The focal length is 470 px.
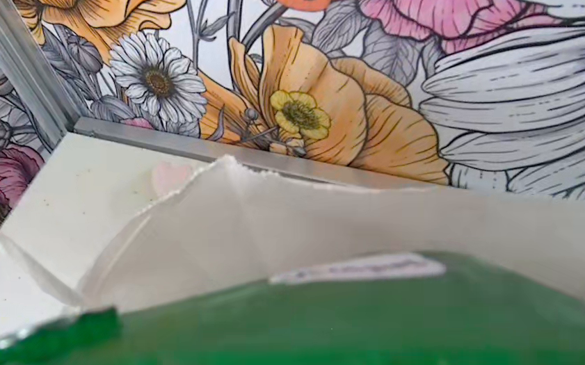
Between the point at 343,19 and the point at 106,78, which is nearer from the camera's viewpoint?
the point at 343,19

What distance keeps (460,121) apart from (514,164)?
0.057 metres

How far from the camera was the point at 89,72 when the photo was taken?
1.848 ft

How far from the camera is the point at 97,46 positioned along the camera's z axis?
1.720 feet

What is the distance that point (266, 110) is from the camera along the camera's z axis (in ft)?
1.643

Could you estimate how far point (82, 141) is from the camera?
579 millimetres

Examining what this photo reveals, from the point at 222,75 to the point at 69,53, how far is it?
0.214 m

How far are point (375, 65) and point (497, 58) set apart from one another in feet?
0.266

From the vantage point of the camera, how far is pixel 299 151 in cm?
53.0

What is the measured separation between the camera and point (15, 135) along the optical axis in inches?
22.75

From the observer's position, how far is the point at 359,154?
1.643 feet

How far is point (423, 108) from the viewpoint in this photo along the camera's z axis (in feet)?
1.423

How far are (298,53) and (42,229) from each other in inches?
13.21

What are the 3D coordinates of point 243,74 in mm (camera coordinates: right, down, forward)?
(-53, -96, 476)

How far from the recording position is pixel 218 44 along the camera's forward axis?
18.08 inches

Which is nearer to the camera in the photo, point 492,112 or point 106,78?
point 492,112

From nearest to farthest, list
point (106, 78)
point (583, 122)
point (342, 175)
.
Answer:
point (583, 122)
point (342, 175)
point (106, 78)

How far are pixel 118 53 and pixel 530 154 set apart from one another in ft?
1.315

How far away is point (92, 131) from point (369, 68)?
1.245 feet

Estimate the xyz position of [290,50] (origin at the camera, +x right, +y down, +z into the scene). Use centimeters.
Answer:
(-0.8, -10.4, 43.6)

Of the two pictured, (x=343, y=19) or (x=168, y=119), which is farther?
(x=168, y=119)

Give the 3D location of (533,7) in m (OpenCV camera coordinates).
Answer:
(0.136, -0.094, 0.351)

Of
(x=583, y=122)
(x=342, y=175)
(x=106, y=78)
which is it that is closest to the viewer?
(x=583, y=122)
